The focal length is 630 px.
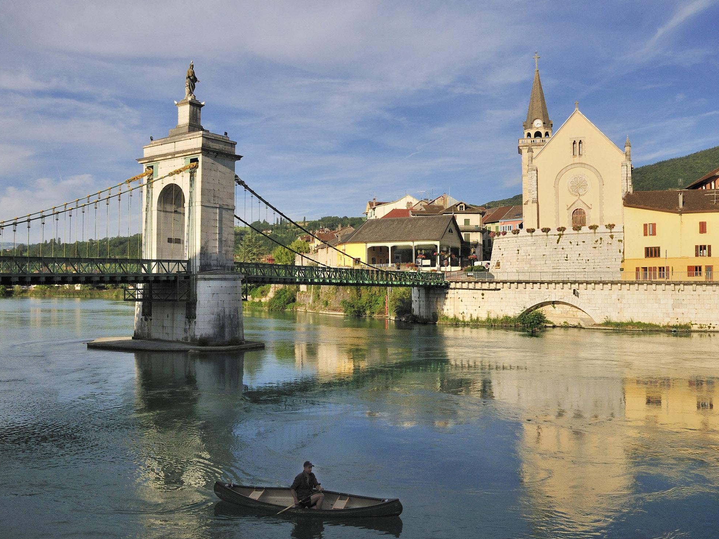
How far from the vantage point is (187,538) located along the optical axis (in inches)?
454

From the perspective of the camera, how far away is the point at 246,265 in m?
39.6

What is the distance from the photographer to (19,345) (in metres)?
38.0

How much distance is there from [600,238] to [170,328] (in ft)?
124

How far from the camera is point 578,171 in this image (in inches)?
2297

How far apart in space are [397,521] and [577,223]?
5055 centimetres

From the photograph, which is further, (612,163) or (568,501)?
(612,163)

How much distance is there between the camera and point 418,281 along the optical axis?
55937 millimetres

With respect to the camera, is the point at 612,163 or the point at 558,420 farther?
the point at 612,163

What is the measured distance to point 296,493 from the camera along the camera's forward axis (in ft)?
40.7

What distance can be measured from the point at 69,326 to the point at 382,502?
46.3 metres

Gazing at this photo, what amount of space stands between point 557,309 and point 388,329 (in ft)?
46.3

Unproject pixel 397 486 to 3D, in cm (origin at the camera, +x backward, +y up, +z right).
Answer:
(-1412, -487, 86)

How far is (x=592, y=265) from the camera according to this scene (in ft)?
180

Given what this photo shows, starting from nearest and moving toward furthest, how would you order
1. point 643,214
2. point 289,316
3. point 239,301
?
point 239,301 < point 643,214 < point 289,316

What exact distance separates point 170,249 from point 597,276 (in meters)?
34.8

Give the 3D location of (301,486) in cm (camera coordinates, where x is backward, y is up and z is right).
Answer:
(-1247, -432, -115)

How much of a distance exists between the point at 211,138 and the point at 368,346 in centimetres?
1600

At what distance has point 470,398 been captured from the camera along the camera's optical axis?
77.4ft

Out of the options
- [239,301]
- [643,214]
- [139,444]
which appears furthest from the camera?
[643,214]

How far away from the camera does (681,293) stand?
152 ft

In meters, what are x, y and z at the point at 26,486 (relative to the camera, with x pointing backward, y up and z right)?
(-14.17, -4.89, -7.51)

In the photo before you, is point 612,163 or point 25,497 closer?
point 25,497
